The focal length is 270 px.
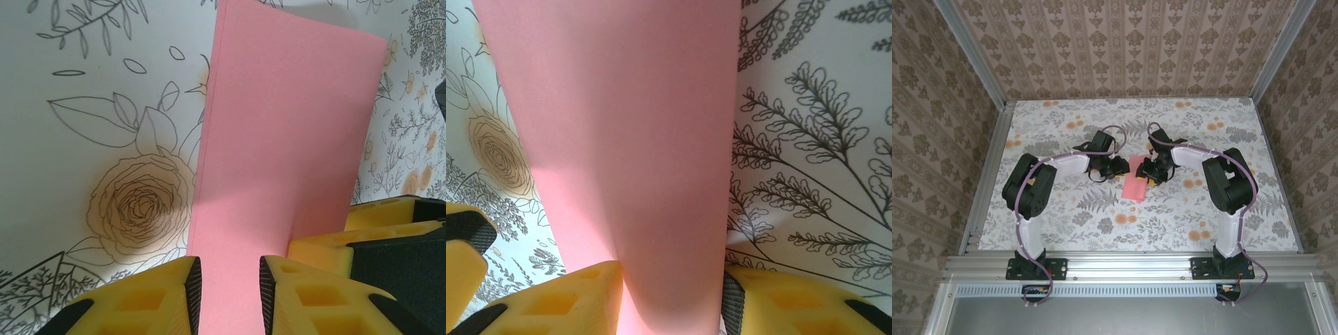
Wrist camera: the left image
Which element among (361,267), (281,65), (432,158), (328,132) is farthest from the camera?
(432,158)

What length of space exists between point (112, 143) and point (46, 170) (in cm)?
2.0

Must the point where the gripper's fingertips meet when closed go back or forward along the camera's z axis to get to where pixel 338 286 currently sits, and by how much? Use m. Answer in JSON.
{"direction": "back", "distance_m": 0.026}

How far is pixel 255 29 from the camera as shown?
0.11m

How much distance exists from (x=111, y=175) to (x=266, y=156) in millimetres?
67

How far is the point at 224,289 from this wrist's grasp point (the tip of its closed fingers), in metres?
0.04

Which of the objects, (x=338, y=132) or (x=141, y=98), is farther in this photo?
(x=338, y=132)

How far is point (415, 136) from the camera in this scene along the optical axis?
0.24 m

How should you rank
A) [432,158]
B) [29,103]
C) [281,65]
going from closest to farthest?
[29,103] < [281,65] < [432,158]

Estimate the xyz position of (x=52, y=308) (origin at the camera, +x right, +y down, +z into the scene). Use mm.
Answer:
(-55, 45, 86)

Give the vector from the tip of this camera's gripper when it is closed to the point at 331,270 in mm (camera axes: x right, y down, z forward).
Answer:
(39, 5, 10)

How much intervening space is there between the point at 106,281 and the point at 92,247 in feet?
0.05

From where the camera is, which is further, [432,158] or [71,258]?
[432,158]

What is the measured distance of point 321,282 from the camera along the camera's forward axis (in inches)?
2.73

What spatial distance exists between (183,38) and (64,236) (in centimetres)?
7.5

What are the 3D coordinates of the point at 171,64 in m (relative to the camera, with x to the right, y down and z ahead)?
(-0.019, -0.035, 0.092)

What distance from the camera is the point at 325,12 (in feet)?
0.44

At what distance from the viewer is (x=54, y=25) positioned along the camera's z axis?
2.79 inches

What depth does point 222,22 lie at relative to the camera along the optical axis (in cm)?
10.0

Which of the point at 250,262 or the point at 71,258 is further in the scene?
the point at 250,262

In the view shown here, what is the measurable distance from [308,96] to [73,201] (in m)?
0.11

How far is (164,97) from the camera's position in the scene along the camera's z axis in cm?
9.4

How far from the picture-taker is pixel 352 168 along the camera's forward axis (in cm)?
15.8

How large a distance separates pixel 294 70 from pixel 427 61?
0.550 feet

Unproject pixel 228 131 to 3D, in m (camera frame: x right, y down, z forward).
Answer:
(0.001, -0.015, 0.112)

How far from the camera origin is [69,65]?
0.246 ft

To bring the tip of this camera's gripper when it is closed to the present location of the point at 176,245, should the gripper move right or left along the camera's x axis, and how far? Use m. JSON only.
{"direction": "left", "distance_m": 0.022}
